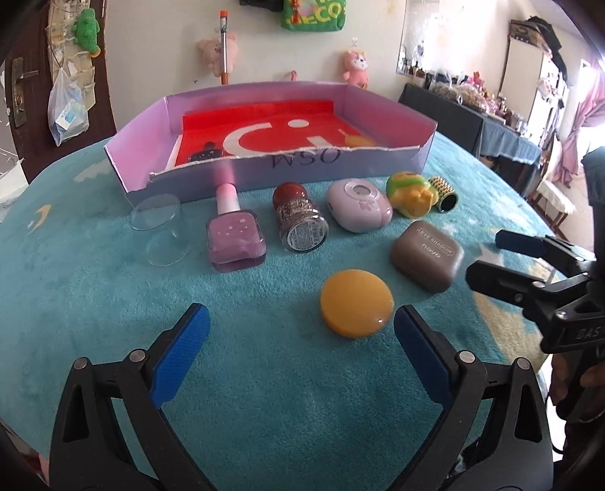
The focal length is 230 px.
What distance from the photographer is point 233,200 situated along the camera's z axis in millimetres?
162

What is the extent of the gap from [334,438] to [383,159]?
0.219 m

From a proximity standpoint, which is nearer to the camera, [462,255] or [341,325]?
[341,325]

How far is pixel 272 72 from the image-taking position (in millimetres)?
1007

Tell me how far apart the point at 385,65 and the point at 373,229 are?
1515 millimetres

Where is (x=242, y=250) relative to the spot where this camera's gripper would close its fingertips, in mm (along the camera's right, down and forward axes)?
(-33, -29, 1)

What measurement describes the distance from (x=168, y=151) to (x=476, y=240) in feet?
1.208

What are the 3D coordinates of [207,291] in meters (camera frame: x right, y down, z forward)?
(-0.054, 0.029, 0.125)

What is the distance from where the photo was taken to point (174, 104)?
277 millimetres

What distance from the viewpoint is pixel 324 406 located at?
3.39 inches

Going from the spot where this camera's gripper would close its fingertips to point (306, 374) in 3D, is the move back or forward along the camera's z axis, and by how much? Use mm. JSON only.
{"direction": "back", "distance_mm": 34}

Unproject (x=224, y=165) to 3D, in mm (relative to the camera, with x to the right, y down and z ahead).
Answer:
(-56, -55, 159)

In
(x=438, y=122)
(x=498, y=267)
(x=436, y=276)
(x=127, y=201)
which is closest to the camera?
(x=498, y=267)

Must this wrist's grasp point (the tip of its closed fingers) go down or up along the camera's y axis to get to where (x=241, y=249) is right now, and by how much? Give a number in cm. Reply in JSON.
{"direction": "up", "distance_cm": 3.0}

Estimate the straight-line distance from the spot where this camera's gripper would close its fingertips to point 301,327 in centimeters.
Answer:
1.9

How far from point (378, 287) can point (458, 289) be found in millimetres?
72

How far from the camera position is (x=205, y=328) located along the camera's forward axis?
0.341 feet

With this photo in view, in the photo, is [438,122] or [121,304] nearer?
[121,304]

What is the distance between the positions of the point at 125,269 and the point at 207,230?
0.071 meters

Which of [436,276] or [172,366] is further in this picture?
[436,276]

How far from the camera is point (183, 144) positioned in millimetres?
272

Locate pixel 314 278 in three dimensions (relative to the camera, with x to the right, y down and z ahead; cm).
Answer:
(0.8, 2.2, 13.7)

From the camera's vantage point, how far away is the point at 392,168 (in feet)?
0.726

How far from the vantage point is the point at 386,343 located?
0.108m

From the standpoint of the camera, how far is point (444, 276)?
4.72 inches

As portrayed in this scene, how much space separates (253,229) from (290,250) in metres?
0.027

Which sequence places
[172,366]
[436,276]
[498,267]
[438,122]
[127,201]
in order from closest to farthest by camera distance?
[172,366]
[498,267]
[436,276]
[127,201]
[438,122]
